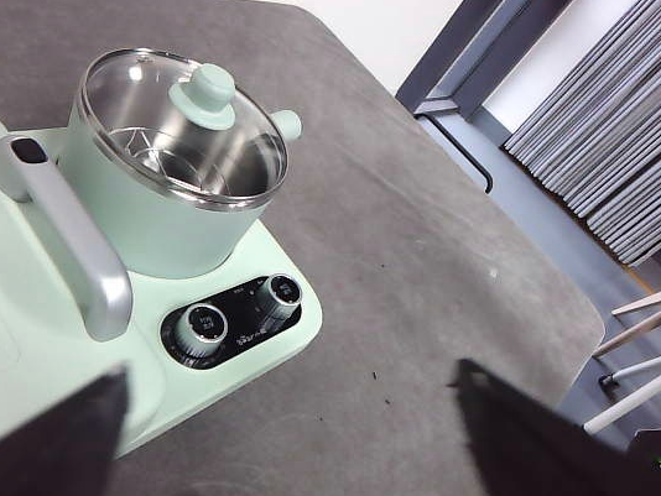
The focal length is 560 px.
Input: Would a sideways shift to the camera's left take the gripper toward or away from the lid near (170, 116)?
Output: toward
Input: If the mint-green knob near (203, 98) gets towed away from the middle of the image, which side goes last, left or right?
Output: right
